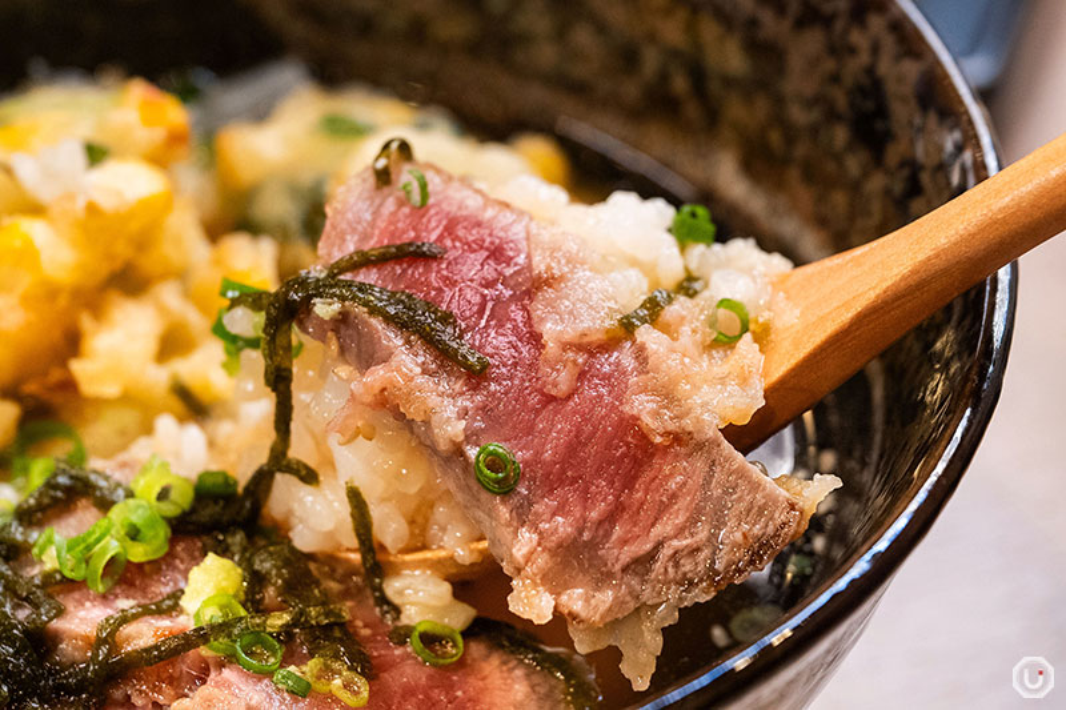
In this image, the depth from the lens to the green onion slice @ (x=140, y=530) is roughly 0.162 m.
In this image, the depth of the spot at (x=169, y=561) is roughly 0.164 m.
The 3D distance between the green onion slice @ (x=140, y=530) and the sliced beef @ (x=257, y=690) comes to 0.025 m.
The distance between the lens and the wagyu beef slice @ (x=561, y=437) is 0.144 m.
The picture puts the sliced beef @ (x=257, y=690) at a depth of 0.146 m.
